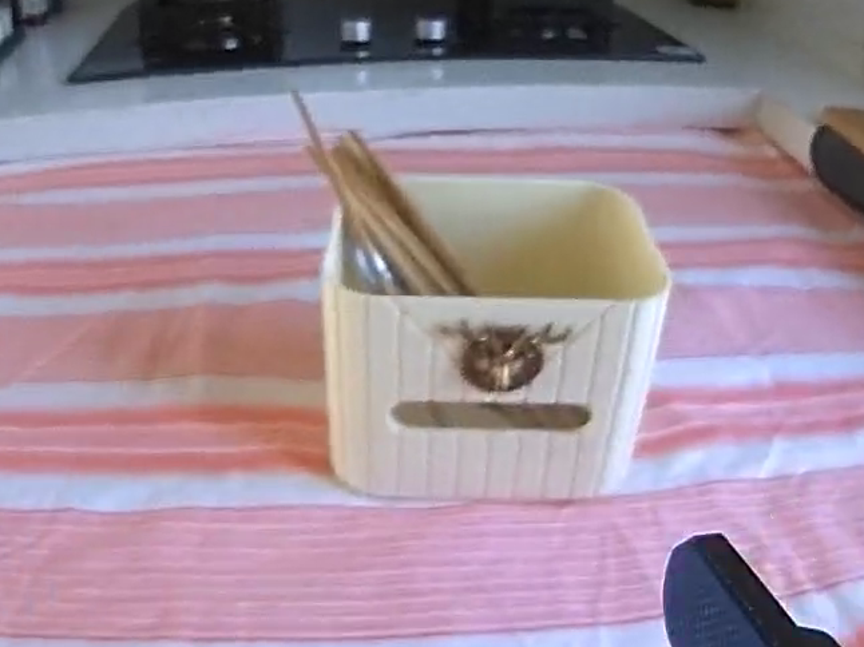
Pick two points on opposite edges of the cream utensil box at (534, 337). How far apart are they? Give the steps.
True size ≈ 15.5 cm
Endpoints: (324, 337), (658, 337)
Size in pixels = 658 - 324 = 334 px
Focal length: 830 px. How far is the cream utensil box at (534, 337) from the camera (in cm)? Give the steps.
Depth = focal length · true size / size in pixels = 830 · 15.5 / 334 = 38.5 cm
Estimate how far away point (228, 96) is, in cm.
81.3
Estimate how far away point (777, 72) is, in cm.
87.8
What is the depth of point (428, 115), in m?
0.82
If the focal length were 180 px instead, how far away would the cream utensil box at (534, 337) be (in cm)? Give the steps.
Depth = focal length · true size / size in pixels = 180 · 15.5 / 334 = 8.4 cm
